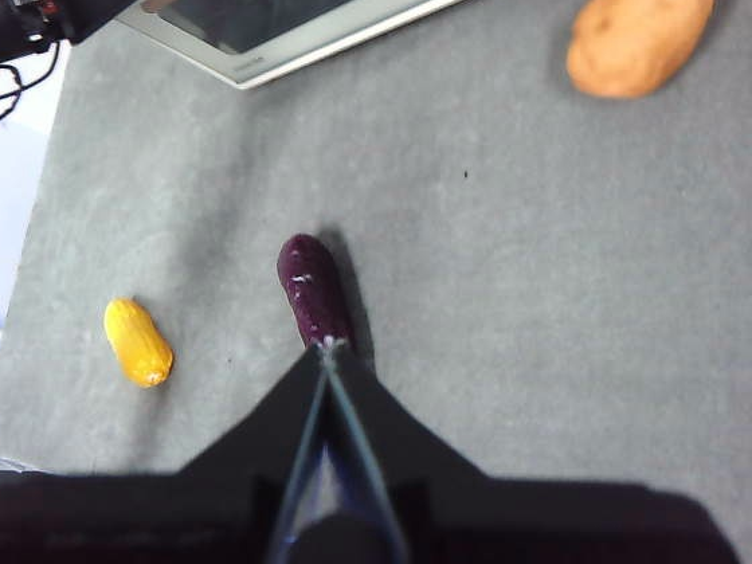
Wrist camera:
What's the grasp width for the small yellow vegetable near (144, 355)? Report lengths in m. around 0.047 m
What is the true 3D distance from the potato near (637, 32) to the small yellow vegetable near (144, 355)? Report lengths in m. around 0.494 m
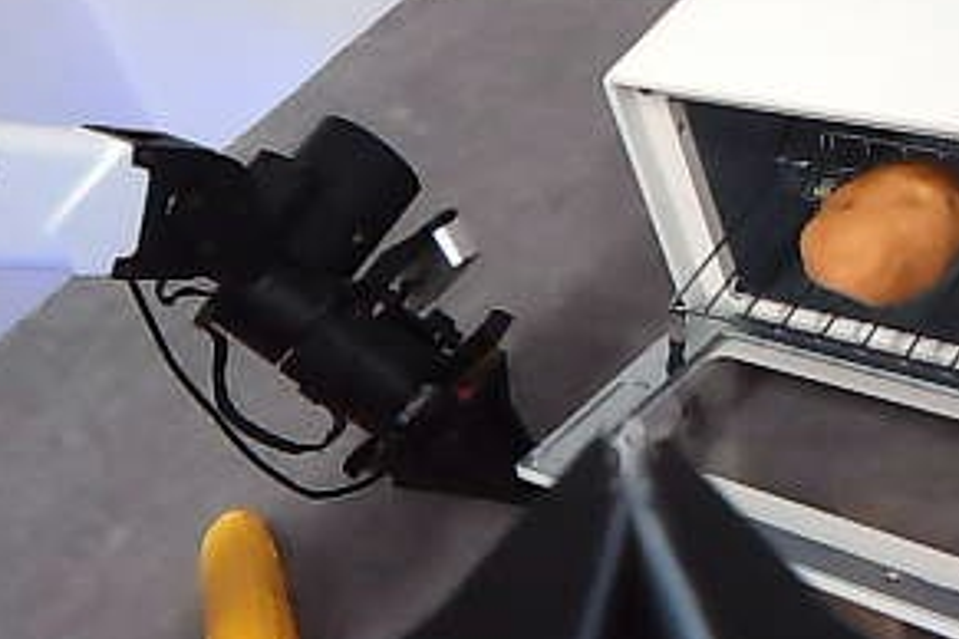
What's the grasp width for the orange-brown potato? Report lengths in m. around 0.079 m
